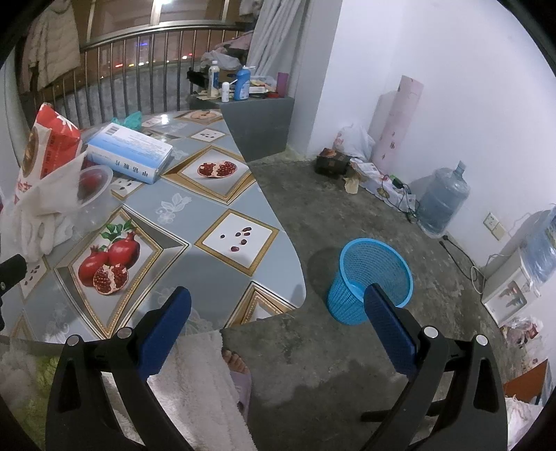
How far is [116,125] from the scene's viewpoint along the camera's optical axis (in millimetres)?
250

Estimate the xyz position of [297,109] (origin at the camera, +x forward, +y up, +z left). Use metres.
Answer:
(1.299, 0.818, -0.152)

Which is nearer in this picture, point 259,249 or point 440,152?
point 259,249

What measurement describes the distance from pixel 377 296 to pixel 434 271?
110.5cm

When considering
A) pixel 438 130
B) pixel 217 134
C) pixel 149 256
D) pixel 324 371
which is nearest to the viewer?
pixel 149 256

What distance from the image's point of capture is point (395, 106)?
1053mm

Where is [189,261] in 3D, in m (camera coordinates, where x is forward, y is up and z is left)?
(0.193, -0.031, 0.082)

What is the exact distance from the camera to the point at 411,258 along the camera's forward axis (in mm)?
904

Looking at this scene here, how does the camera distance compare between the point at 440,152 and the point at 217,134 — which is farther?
the point at 440,152

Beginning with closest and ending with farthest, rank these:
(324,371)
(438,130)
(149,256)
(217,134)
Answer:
(149,256)
(217,134)
(324,371)
(438,130)

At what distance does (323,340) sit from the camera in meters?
0.605

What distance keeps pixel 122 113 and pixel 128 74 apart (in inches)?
17.99

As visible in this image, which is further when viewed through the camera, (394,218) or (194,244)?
(394,218)

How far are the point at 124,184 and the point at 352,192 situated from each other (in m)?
1.182

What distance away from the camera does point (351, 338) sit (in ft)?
2.020

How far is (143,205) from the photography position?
23.9cm

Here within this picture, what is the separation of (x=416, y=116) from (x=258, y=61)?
112.2 cm

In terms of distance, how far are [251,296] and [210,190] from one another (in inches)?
6.24

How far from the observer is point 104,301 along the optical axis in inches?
5.61

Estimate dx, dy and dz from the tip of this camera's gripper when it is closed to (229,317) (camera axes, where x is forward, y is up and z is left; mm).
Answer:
(40, -39, 41)

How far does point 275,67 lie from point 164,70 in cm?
131.0

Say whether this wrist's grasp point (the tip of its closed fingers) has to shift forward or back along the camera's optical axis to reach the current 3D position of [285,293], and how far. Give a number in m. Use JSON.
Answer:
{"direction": "forward", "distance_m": 0.065}

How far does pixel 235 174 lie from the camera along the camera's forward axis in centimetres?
31.4

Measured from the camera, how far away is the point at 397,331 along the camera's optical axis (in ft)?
0.228

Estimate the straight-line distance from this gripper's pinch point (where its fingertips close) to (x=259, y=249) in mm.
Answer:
89

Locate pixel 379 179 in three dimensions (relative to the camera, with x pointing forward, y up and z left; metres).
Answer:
(1.200, 0.310, -0.648)

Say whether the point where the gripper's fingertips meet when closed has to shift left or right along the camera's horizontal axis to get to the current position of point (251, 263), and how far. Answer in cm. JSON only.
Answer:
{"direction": "left", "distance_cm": 2.5}
